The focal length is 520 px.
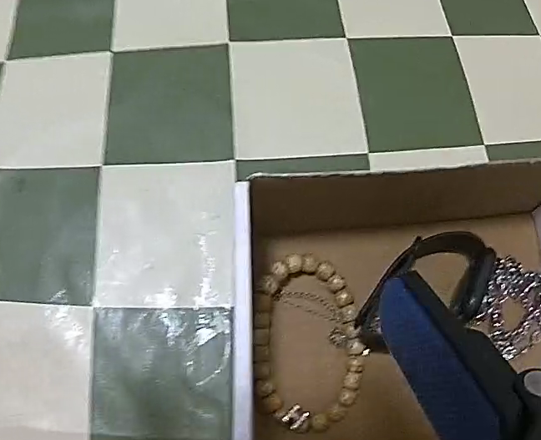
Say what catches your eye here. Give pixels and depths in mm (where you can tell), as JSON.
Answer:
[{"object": "box", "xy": [414, 197], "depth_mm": 233}, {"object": "bracelet", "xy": [310, 347]}]

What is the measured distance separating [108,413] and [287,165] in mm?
161

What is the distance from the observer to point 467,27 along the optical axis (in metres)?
0.316

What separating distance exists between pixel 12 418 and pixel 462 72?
0.331m

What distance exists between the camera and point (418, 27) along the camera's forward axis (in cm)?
31.4

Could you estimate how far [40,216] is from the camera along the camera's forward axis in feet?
0.870

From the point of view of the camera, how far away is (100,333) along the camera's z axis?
9.80 inches

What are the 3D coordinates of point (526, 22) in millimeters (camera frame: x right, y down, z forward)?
(193, -130, 321)

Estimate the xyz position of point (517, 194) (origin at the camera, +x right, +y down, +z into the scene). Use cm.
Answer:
(12.8, -0.8, 24.4)

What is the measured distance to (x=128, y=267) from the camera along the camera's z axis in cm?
26.0

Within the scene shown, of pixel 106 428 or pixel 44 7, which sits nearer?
pixel 106 428

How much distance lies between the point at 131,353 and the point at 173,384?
0.086ft

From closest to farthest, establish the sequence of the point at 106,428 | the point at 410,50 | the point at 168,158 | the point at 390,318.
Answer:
1. the point at 390,318
2. the point at 106,428
3. the point at 168,158
4. the point at 410,50

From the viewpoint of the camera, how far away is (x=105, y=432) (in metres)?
0.234

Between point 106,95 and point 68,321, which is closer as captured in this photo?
point 68,321

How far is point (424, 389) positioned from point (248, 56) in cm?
24.7

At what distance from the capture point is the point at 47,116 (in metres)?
0.283

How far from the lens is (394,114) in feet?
0.962
